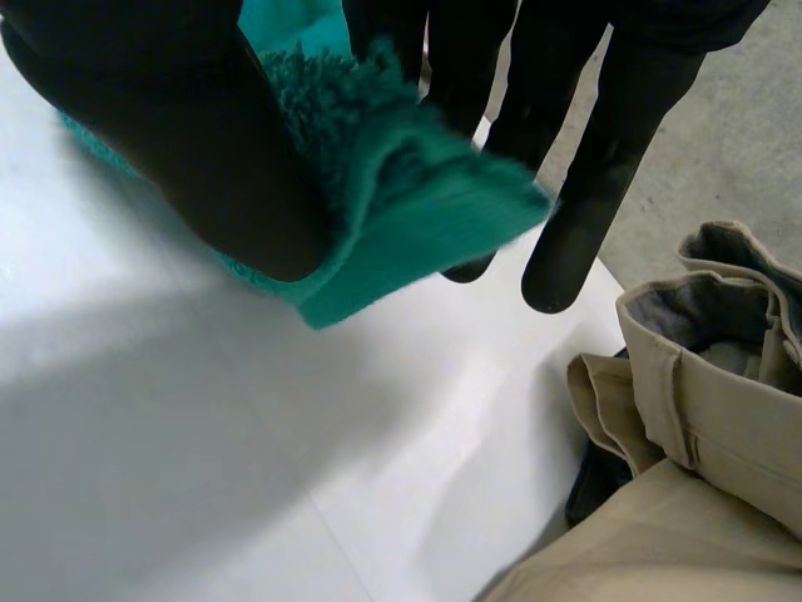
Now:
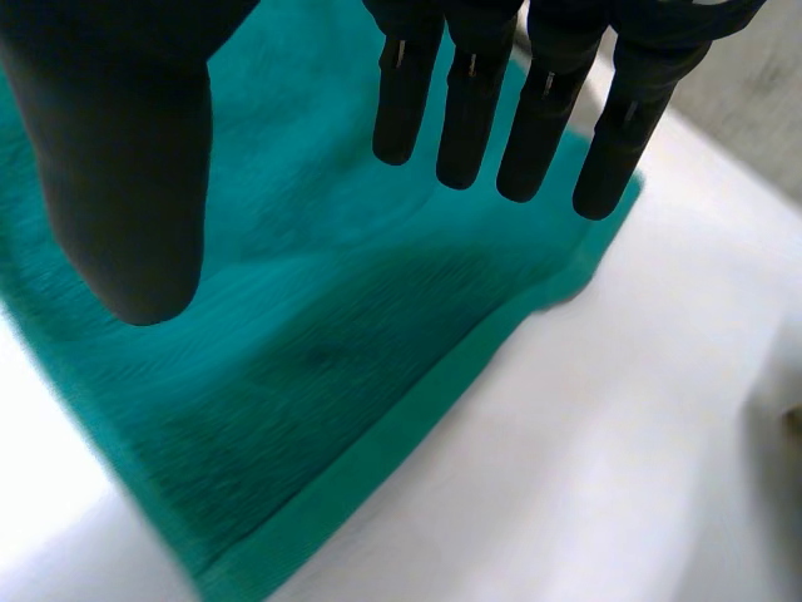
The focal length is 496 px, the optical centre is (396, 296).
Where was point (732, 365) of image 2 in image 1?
[537, 334]
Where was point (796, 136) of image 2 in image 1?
hidden
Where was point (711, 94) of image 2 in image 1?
[553, 155]
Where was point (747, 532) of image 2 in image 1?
[527, 448]
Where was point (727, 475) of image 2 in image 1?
[519, 404]
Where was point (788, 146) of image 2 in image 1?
hidden
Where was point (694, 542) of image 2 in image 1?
[483, 441]
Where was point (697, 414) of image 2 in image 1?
[503, 354]
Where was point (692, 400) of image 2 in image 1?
[501, 344]
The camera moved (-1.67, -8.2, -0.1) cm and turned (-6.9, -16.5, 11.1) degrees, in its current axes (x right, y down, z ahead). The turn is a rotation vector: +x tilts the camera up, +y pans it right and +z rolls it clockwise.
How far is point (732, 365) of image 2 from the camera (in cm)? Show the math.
In image 1: (537, 334)
Lens distortion: small
Without the rotation = (537, 334) rotated by (6.9, 16.5, -11.1) degrees = (709, 228)
Disparity in y = 228 − 365 = -137 px
Pixels from centre = 228 − 296 = -68 px
Depth = (focal length × move down − pixels from centre × move ahead) / disparity = (496 × (-8.2) − (-68) × (-0.1)) / (-137) = (-4067.2 − 6.8) / (-137) = -4074 / (-137) = 29.7 cm
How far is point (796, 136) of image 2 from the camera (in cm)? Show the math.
In image 1: hidden, so can't triangulate
Depth ≈ 47.5 cm
